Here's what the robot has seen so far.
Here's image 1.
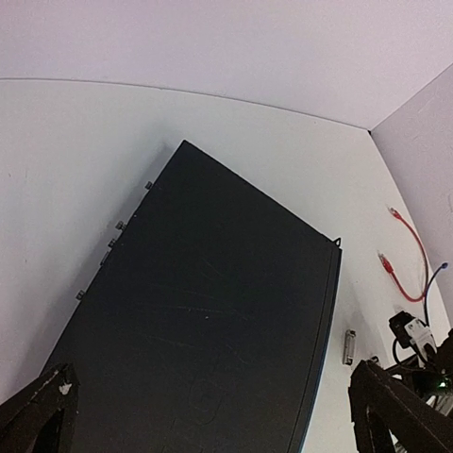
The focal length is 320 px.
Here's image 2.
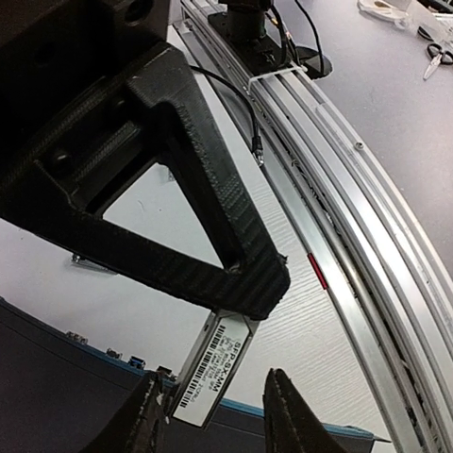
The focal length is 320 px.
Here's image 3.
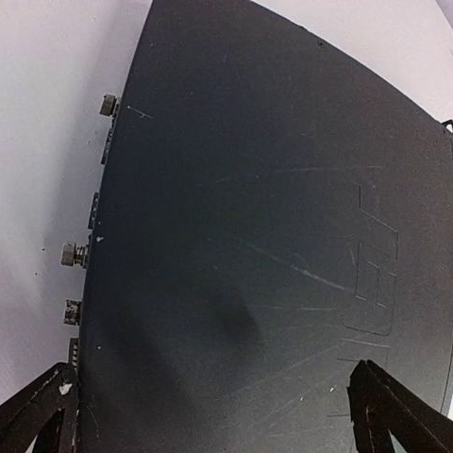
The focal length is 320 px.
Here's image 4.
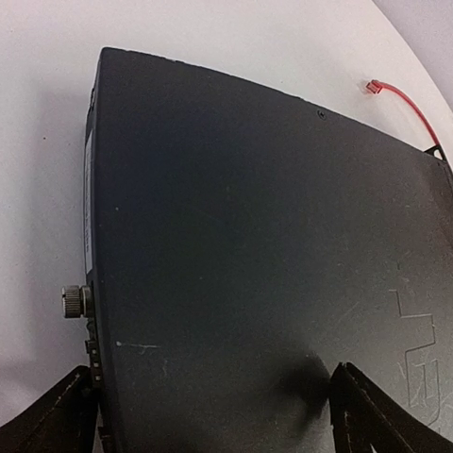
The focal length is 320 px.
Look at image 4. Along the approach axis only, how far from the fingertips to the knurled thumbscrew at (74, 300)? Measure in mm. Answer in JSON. {"answer_mm": 6}
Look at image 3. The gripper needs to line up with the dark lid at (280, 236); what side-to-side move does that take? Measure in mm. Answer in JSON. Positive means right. {"right_mm": 28}
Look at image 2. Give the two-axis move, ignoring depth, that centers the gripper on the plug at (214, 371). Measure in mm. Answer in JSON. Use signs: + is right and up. {"right_mm": 0, "up_mm": 15}
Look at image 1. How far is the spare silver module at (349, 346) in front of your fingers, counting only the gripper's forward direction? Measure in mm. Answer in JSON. {"answer_mm": 258}
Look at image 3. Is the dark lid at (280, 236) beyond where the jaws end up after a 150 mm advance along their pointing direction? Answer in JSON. {"answer": false}
